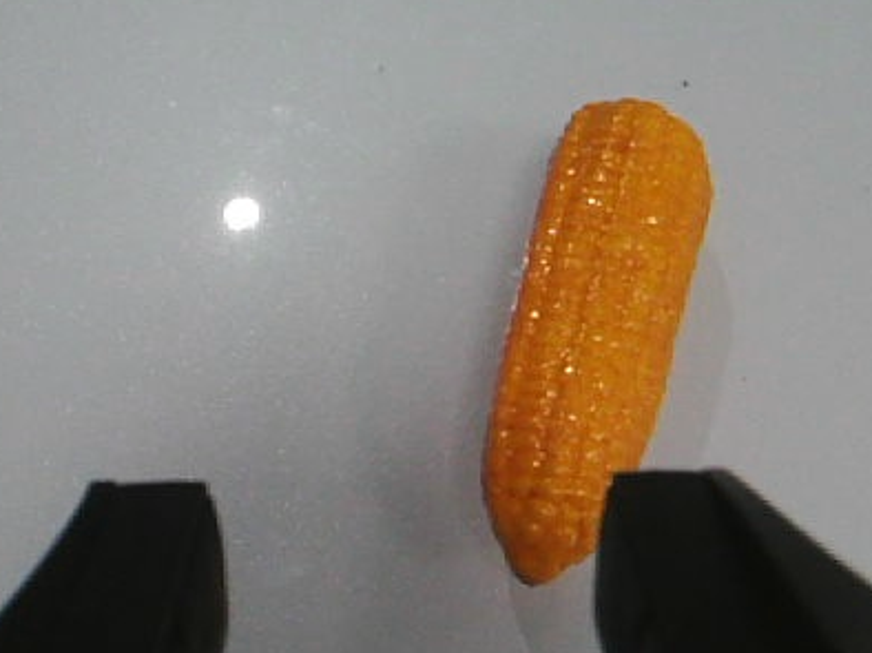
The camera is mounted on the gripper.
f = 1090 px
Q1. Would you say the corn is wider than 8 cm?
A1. no

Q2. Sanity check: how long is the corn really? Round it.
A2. 13 cm

